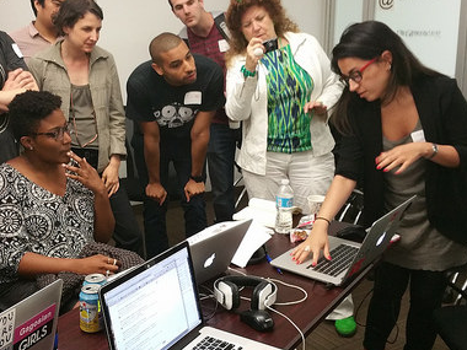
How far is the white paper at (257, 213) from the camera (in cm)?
240.8
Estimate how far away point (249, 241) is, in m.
2.025
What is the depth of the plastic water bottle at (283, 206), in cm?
228.3
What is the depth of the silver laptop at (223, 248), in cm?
179.8
